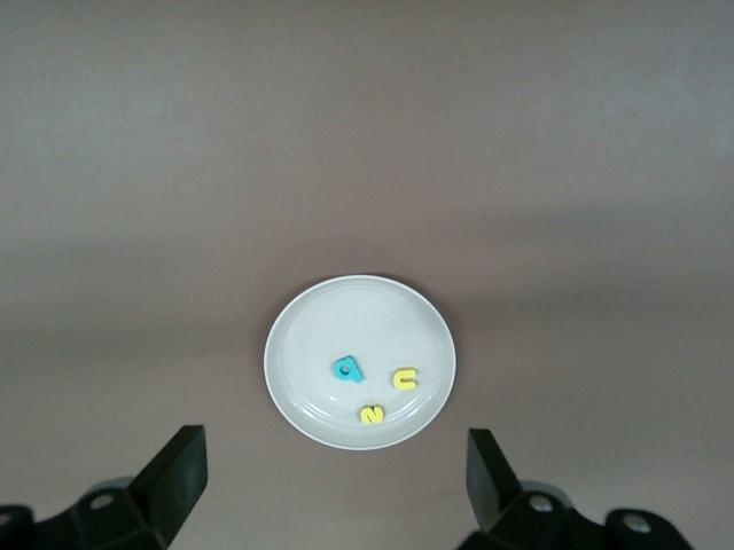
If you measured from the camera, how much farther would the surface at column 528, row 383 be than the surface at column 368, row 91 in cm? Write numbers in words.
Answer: eight centimetres
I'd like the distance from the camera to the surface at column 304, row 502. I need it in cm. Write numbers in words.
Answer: fifty-three centimetres
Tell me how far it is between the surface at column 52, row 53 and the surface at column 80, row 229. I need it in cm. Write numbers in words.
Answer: sixteen centimetres
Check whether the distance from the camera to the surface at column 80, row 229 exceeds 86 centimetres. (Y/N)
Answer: N
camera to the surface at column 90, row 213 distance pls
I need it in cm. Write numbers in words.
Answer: forty-four centimetres
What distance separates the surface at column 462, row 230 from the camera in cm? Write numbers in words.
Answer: forty-five centimetres
